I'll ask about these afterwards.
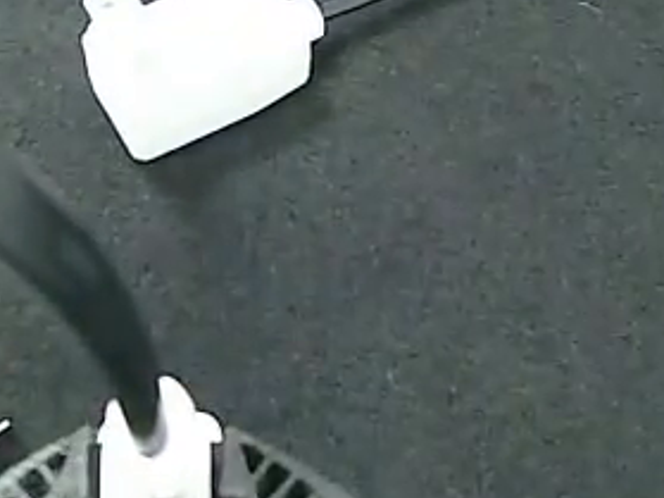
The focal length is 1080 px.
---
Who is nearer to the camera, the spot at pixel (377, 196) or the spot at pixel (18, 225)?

spot at pixel (18, 225)

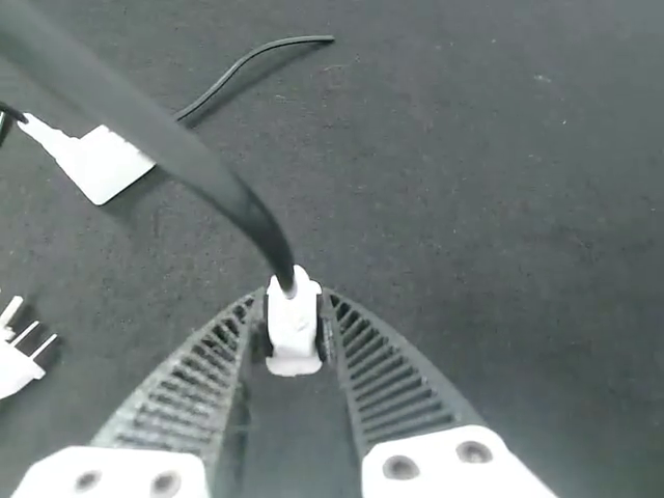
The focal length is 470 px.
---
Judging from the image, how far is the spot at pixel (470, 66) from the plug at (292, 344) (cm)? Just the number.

22.5

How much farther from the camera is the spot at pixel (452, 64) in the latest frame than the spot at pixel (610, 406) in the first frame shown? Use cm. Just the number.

6.0

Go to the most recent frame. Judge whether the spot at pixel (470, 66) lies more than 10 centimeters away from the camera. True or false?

true

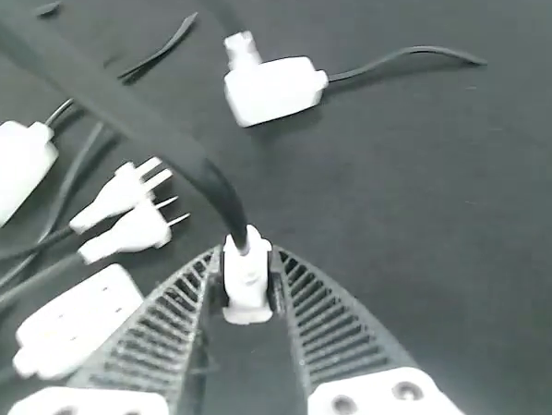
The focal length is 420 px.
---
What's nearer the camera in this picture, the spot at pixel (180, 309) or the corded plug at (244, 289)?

spot at pixel (180, 309)

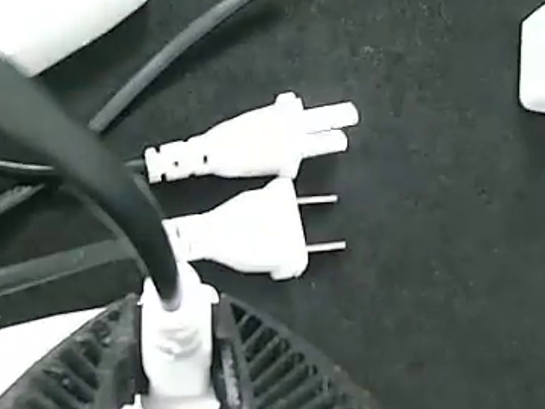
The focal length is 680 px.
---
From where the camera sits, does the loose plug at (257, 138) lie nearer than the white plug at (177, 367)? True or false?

false

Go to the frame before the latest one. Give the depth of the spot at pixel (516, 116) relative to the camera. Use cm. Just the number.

27.3

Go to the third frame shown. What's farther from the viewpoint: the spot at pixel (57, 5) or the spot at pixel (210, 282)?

spot at pixel (57, 5)

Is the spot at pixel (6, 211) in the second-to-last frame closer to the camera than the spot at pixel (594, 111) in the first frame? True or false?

true

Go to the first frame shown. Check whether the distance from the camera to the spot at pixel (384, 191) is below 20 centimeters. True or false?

false

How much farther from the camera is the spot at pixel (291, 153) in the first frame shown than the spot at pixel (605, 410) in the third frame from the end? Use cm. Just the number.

5.5

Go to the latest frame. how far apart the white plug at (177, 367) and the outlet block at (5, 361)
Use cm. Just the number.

4.4

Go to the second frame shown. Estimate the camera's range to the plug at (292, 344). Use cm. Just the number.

12.4

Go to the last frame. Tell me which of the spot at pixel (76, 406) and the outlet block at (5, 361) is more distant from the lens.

outlet block at (5, 361)

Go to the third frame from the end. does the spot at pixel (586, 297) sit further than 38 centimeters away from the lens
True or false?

false

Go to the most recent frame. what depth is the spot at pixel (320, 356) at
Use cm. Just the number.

10.9

